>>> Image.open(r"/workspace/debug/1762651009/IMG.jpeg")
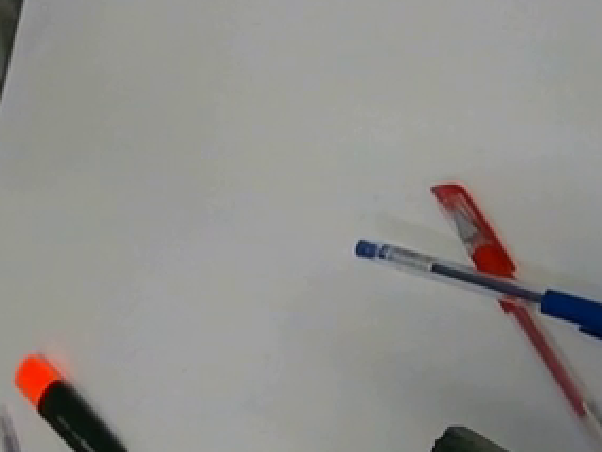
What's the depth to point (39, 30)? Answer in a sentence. Point (39, 30) sits about 58.7 centimeters away.
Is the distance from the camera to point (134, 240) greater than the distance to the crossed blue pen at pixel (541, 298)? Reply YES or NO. YES.
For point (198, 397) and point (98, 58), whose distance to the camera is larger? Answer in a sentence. I'd go with point (98, 58).
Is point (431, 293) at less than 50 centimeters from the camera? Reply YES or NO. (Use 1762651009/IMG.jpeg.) YES.
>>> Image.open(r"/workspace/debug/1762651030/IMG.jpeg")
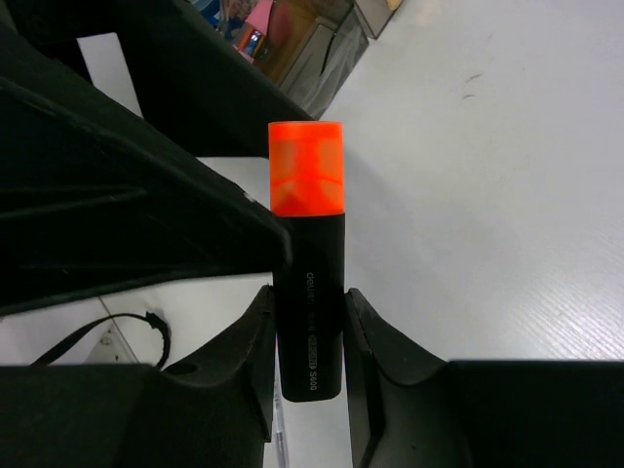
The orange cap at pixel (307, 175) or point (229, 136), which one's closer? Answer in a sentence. That's the orange cap at pixel (307, 175).
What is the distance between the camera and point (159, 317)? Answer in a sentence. It's roughly 47.3 centimeters from the lens.
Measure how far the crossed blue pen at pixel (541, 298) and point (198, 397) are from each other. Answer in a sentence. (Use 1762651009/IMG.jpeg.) The distance is about 19.9 centimeters.
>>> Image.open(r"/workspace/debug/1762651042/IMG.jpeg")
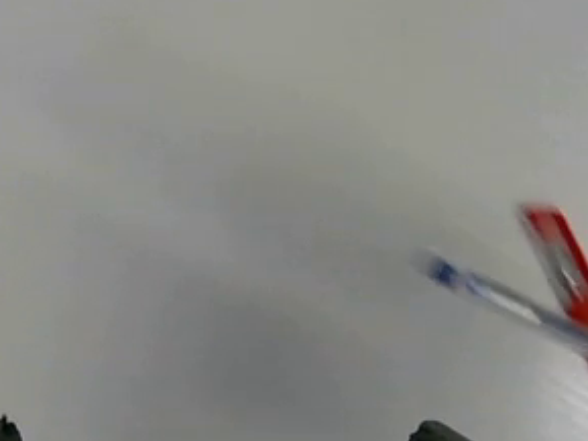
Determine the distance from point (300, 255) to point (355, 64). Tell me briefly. Around 7.6 centimeters.
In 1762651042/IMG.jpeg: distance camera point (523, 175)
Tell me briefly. 30.2 centimeters or so.
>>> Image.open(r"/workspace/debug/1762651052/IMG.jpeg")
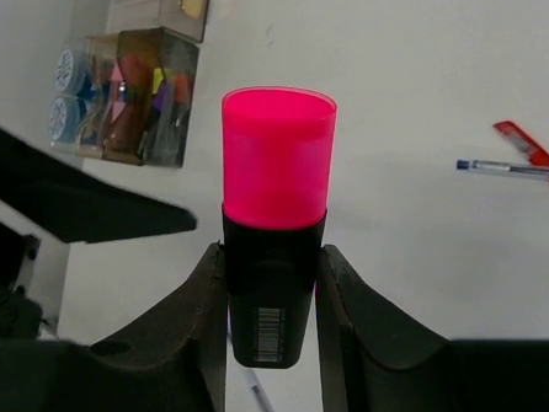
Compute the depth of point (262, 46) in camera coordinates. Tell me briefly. 52.5 centimeters.
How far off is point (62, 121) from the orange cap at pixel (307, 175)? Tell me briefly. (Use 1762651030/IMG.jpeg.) Close to 7.1 centimeters.
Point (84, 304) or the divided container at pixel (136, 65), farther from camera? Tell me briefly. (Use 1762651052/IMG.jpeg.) Point (84, 304), by depth.
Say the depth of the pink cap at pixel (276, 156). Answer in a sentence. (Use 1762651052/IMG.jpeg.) The depth is 10.7 centimeters.
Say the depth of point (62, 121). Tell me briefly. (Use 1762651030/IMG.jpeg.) Somewhere near 7.6 centimeters.
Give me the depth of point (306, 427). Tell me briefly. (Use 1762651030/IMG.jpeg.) Approximately 36.8 centimeters.
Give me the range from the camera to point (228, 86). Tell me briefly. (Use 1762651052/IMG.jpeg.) Close to 55.5 centimeters.
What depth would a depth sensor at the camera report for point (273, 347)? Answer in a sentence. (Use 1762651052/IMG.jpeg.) Point (273, 347) sits about 15.4 centimeters away.
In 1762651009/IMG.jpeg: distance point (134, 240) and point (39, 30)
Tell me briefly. Estimated: 19.0 centimeters.
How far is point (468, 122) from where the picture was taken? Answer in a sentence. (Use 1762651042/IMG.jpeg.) The depth is 30.8 centimeters.
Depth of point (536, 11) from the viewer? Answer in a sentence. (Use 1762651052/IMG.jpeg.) I'd say 34.6 centimeters.
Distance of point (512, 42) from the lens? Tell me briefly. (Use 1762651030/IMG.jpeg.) About 32.4 centimeters from the camera.
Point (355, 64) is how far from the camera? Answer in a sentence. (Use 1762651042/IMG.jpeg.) I'd estimate 32.1 centimeters.
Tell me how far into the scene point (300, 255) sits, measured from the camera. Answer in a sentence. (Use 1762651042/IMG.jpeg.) I'd say 31.8 centimeters.
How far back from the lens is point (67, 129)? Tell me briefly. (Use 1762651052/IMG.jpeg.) Roughly 65.2 centimeters from the viewpoint.
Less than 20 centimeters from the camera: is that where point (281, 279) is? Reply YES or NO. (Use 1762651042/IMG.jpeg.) NO.
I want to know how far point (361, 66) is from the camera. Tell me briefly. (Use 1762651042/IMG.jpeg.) About 32.0 centimeters.
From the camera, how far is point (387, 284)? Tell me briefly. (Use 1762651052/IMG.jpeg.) Roughly 41.6 centimeters.
